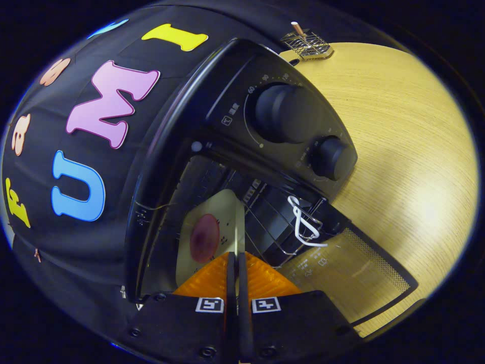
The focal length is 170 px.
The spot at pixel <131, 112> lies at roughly 0.444m from the camera.
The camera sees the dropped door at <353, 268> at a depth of 0.131m.
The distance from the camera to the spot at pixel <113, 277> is 0.523m.
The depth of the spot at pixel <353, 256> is 0.138m.
